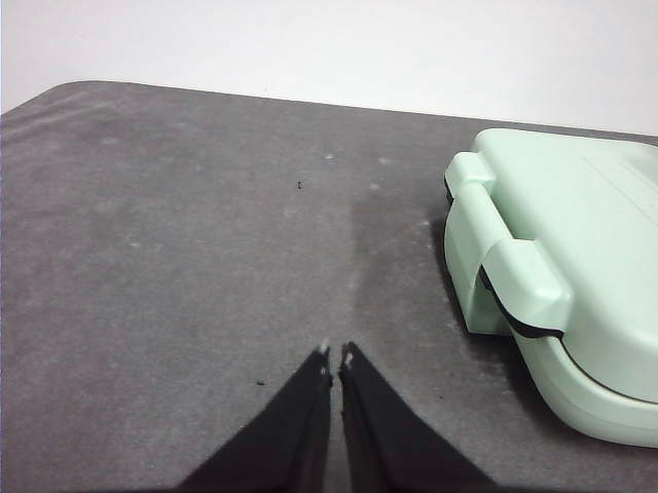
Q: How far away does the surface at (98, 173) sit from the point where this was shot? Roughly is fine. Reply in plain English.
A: That's 44 cm.
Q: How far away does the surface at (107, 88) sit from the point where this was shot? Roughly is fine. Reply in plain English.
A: That's 66 cm.
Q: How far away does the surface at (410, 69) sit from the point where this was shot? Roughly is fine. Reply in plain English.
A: That's 67 cm.
